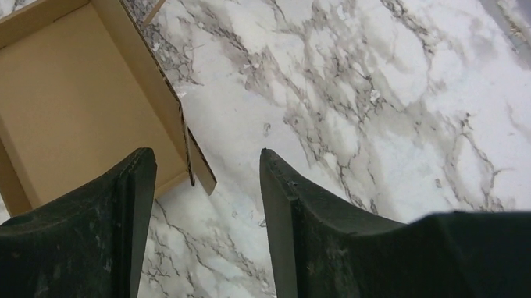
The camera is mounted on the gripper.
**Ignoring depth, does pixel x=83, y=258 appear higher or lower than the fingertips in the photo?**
lower

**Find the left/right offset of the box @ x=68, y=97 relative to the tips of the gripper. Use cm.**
13.0 to the left

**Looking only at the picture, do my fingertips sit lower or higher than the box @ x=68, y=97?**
lower

